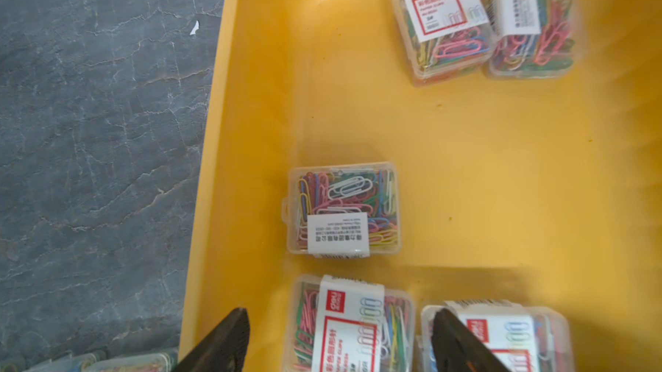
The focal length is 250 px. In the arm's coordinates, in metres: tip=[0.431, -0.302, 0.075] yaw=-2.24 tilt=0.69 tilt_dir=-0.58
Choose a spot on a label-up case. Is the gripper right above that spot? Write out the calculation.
Label-up case: at (350, 335)
Where the gripper would land: (347, 292)
Error right in the image: about 0.001 m
Error up in the image: about -0.021 m
Image right, in the arm's axes = (cos(yaw), sin(yaw)) = (cos(-2.24), sin(-2.24)) = (-0.620, -0.784)
Image up, in the arm's axes = (-sin(yaw), cos(yaw)) = (0.784, -0.620)
Move = error right * image right + error up * image up = 0.001 * (-0.620, -0.784) + (-0.021) * (0.784, -0.620) = (-0.017, 0.012) m
Target = tip + move = (0.431, -0.302) + (-0.017, 0.012) = (0.414, -0.290) m
Distance to move = sqrt((-0.017)^2 + 0.012^2) = 0.021 m
Lined up (within 0.02 m)? 0.021 >= 0.02, so no
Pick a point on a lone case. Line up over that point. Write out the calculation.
Lone case: at (344, 209)
Where the gripper would land: (347, 292)
Error right in the image: about -0.002 m
Error up in the image: about 0.043 m
Image right, in the arm's axes = (cos(yaw), sin(yaw)) = (cos(-2.24), sin(-2.24)) = (-0.620, -0.784)
Image up, in the arm's axes = (-sin(yaw), cos(yaw)) = (0.784, -0.620)
Move = error right * image right + error up * image up = -0.002 * (-0.620, -0.784) + 0.043 * (0.784, -0.620) = (0.035, -0.025) m
Target = tip + move = (0.431, -0.302) + (0.035, -0.025) = (0.466, -0.327) m
Distance to move = sqrt(0.035^2 + (-0.025)^2) = 0.043 m
Lined up already (within 0.02 m)? 0.043 >= 0.02, so no
